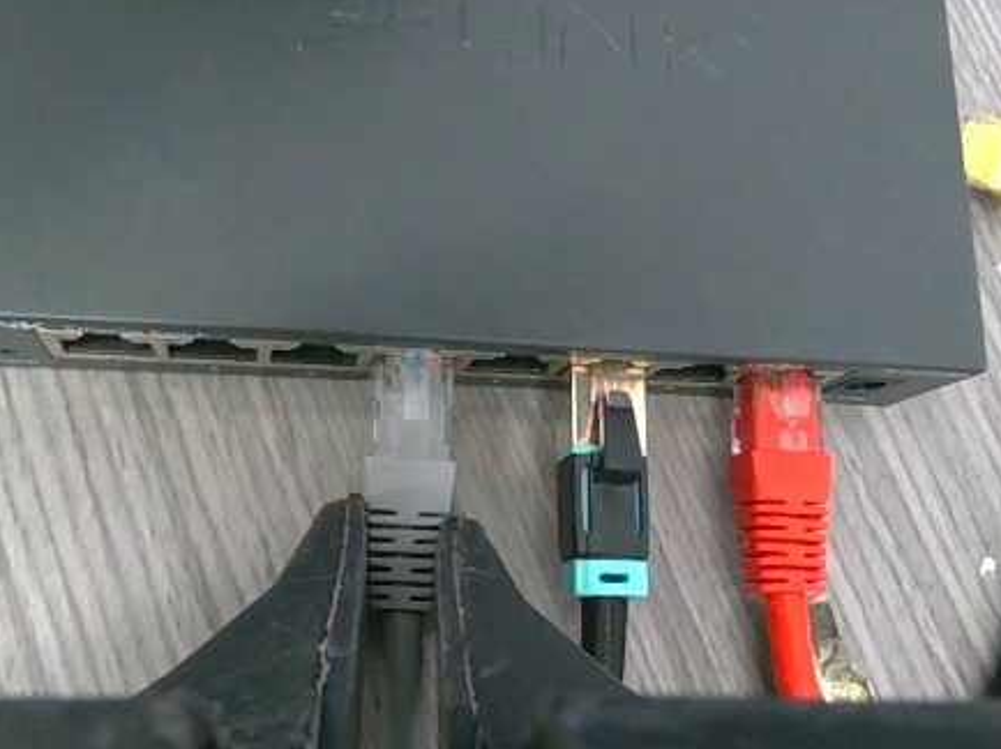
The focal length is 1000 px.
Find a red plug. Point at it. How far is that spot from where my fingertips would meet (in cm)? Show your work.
Where the fingertips would meet: at (404, 536), depth ~ 14.9 cm
Red plug: at (783, 464), depth ~ 15.2 cm
Forward = object depth - fingertip depth = 15.2 - 14.9 = 0.3 cm
Right of the fingertips ~ 5.8 cm
Down from the fingertips ~ -1.1 cm
Distance = sqrt(forward**2 + right**2 + down**2) = sqrt(0.3**2 + 5.8**2 + (-1.1)**2) = 5.9 cm
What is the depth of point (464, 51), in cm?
14.4
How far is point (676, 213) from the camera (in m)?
0.14
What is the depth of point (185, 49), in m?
0.14
